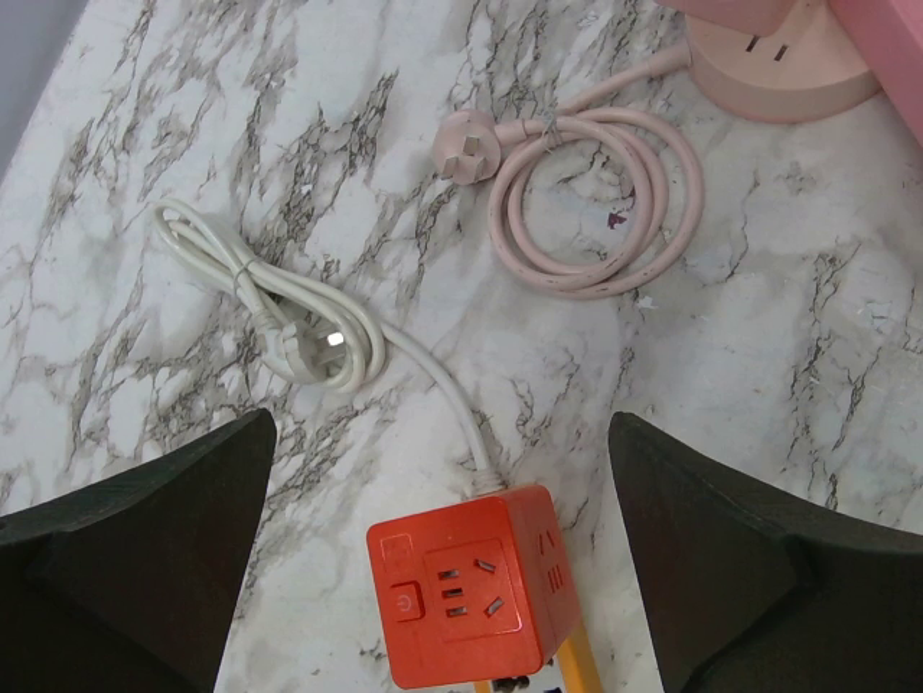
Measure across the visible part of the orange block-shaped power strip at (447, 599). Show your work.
Physical span ≈ 8.0 cm
Edges: (380, 617), (569, 568)
Span in pixels = sqrt((569 - 380)^2 + (617 - 568)^2) = 195 px
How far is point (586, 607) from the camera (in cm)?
26.8
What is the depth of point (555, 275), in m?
0.295
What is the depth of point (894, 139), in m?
0.246
